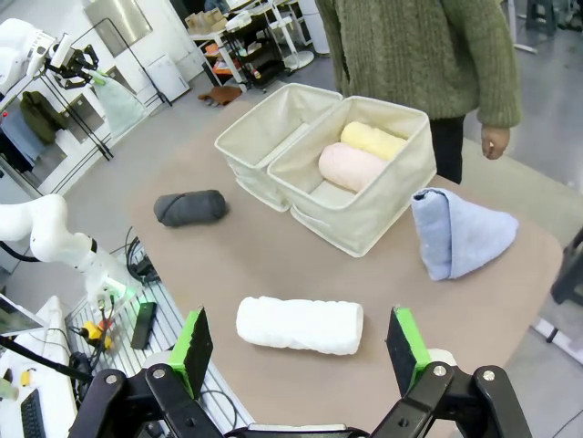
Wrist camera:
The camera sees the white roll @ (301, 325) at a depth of 19.4 inches.
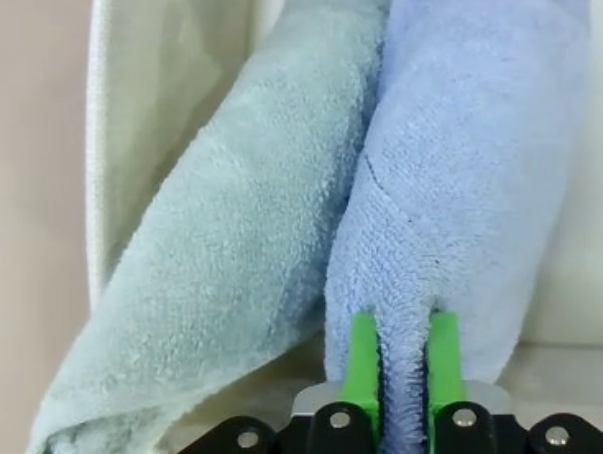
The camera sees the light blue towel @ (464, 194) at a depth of 5.9 inches.
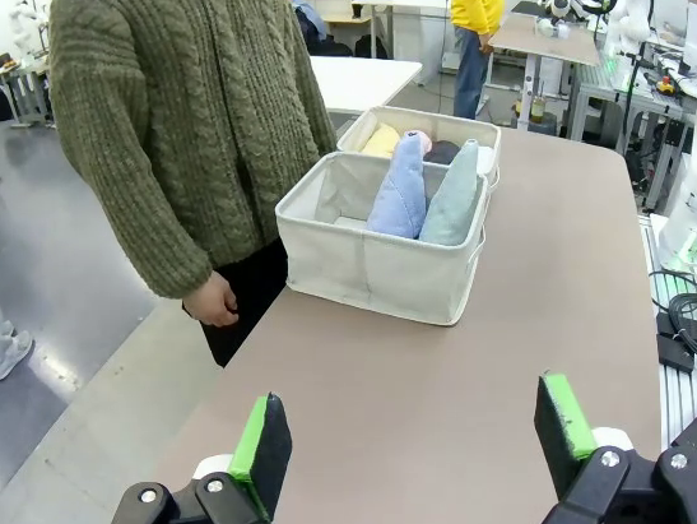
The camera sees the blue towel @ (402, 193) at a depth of 26.3 inches.
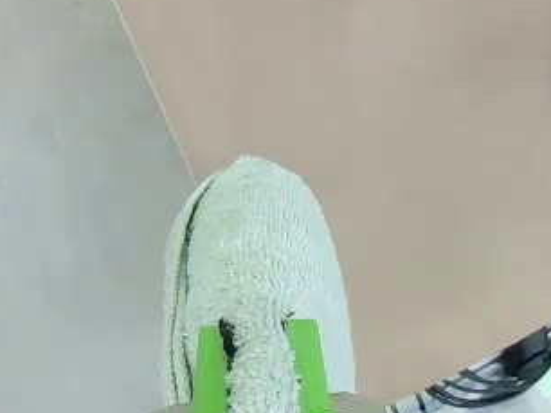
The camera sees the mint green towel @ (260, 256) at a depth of 6.8 inches.
